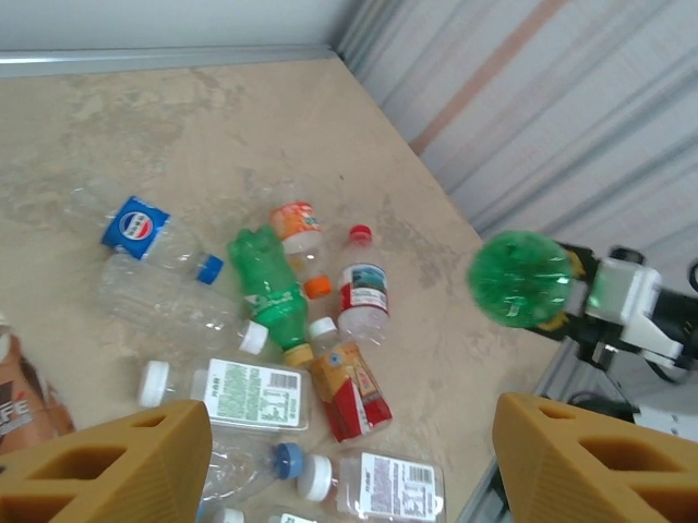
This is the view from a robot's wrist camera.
- the held green bottle at pixel [522, 278] range from camera: 259mm.
- d(the held green bottle at pixel [522, 278], pixel [436, 231]): 493mm.
- closest to lens, pixel [436, 231] or the loose bottles at pixel [354, 381]: The loose bottles at pixel [354, 381].
- depth of the counter at pixel [164, 120]: 557mm.
- distance between the loose bottles at pixel [354, 381] and pixel [605, 266]: 256mm.
